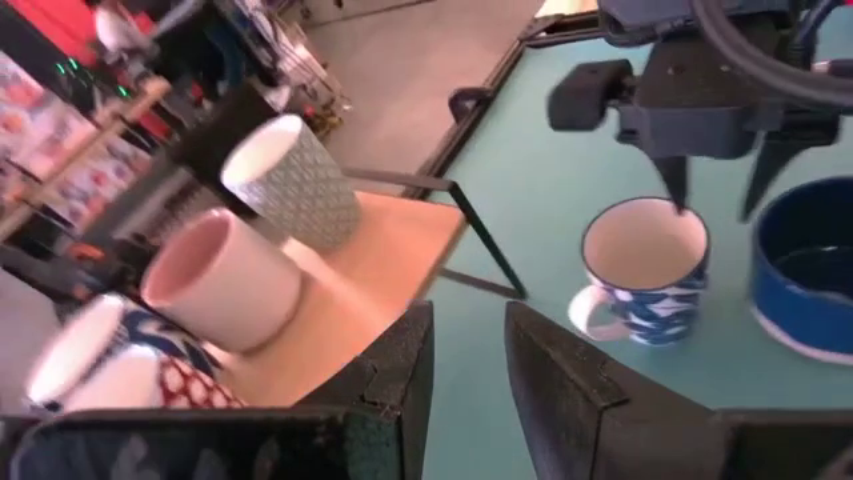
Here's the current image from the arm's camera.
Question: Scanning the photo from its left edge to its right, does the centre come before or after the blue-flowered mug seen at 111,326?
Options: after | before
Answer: after

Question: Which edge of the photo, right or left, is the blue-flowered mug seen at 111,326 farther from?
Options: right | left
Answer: right

